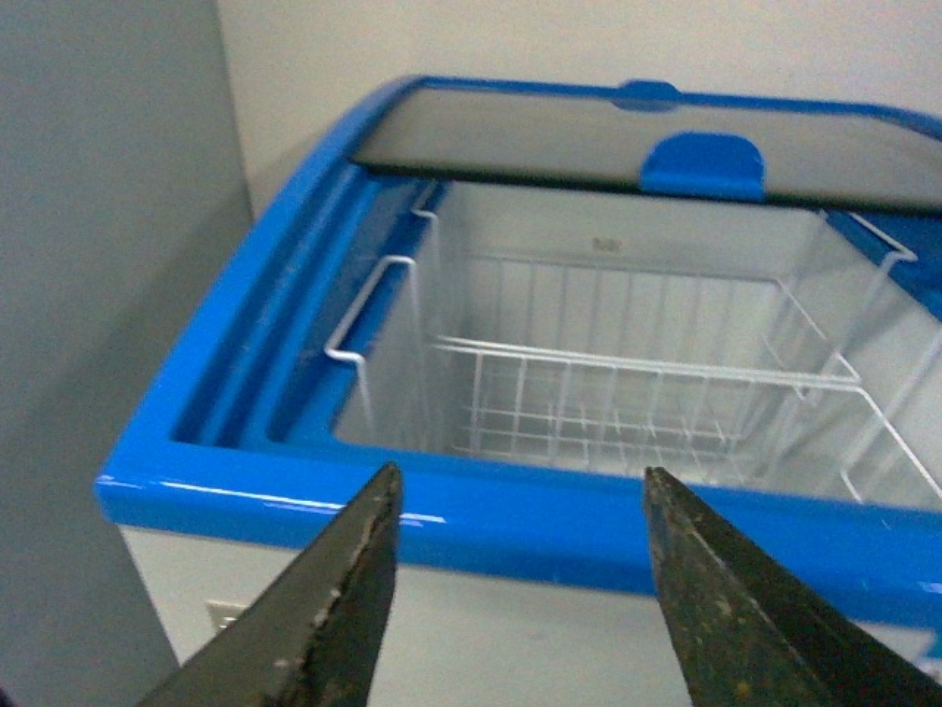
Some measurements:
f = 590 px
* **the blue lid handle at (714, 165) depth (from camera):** 38 cm.
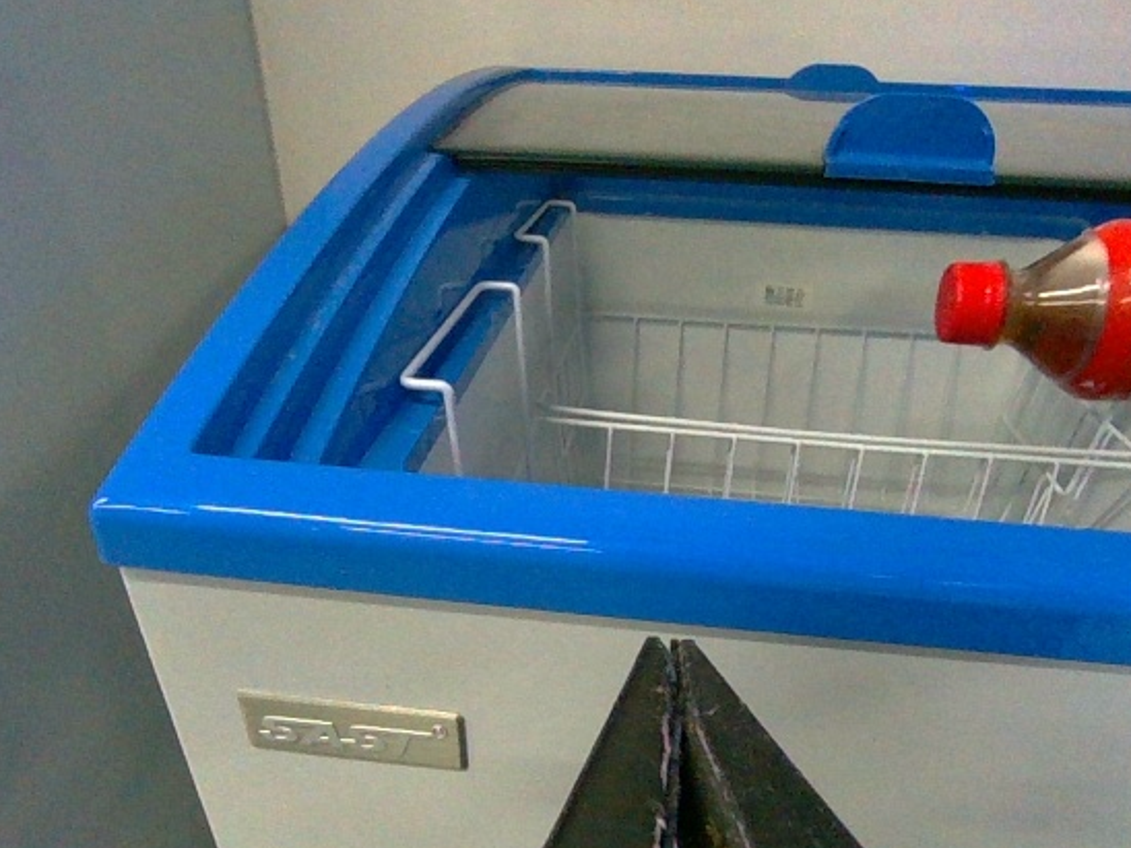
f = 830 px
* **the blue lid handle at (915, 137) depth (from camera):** 39 cm.
